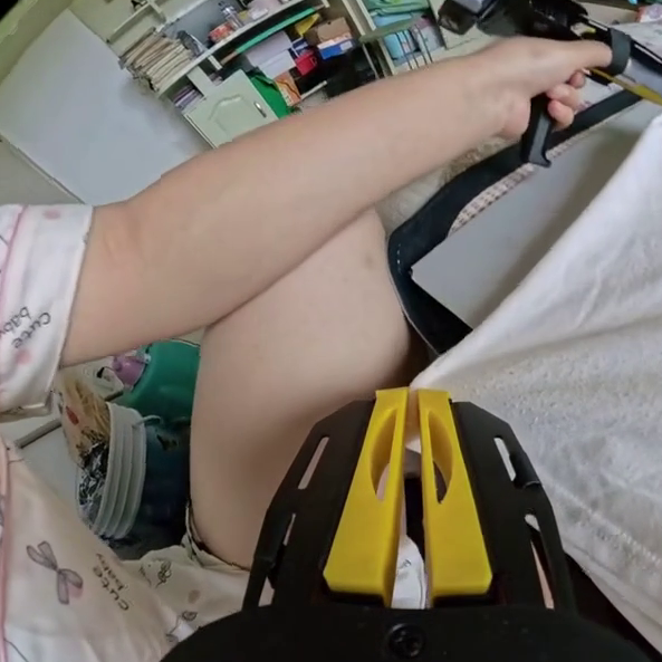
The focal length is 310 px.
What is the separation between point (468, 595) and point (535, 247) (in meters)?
0.291

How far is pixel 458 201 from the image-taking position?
32.9 cm

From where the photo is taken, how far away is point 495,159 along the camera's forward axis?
0.341m

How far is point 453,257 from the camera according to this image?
289 mm

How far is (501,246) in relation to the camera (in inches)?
10.55

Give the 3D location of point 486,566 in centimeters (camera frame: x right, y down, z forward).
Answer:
(3.1, 4.8, 4.7)

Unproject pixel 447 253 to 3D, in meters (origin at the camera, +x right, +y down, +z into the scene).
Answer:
(0.111, -0.080, 0.296)

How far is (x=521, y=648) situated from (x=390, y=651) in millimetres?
23

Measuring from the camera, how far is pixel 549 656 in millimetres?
23

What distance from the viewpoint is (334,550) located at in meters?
0.058

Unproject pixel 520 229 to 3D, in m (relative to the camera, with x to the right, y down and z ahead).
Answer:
(0.178, -0.109, 0.267)

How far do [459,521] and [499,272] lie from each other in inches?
9.78

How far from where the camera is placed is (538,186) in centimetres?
28.5

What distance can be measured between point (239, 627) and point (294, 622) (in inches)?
0.43

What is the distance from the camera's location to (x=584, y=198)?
9.63 inches

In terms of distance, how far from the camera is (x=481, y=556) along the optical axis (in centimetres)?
4.9
